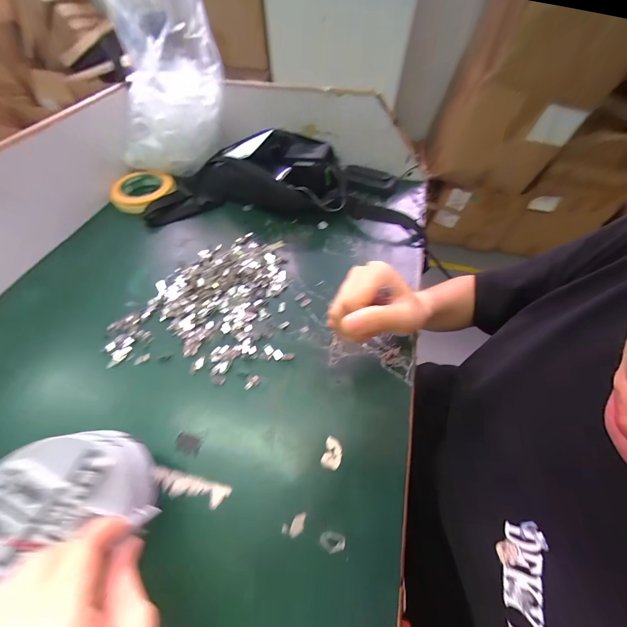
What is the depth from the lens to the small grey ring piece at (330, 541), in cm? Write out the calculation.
Edge pixels: (319, 542), (345, 542)
Real size parallel to the image plane: about 2.3 cm
Size in the image = 345 - 319 = 26 px
Focal length: about 270 px
Distance from the camera = focal length * real size / size in the image = 270 * 2.3 / 26 = 23.9 cm
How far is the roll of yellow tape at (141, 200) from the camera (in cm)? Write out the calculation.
Edge pixels: (119, 210), (170, 174)
Real size parallel to the image plane: about 11.9 cm
Size in the image = sqrt((170 - 119)^2 + (210 - 174)^2) = 62 px
Distance from the camera = focal length * real size / size in the image = 270 * 11.9 / 62 = 51.8 cm
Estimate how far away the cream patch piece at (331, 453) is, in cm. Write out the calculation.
Edge pixels: (337, 438), (328, 469)
Real size parallel to the image plane: about 3.2 cm
Size in the image = sqrt((337 - 328)^2 + (469 - 438)^2) = 32 px
Distance from the camera = focal length * real size / size in the image = 270 * 3.2 / 32 = 27.0 cm
